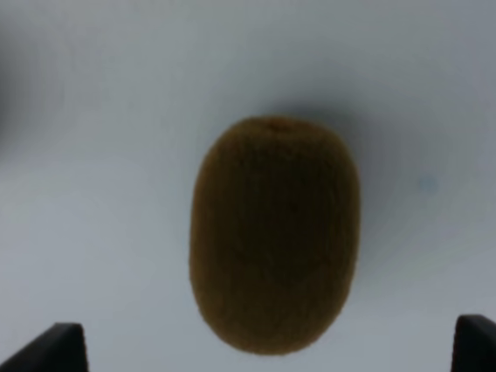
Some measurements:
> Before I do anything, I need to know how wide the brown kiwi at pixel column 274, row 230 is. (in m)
0.05 m
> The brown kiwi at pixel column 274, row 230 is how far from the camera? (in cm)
About 15 cm.
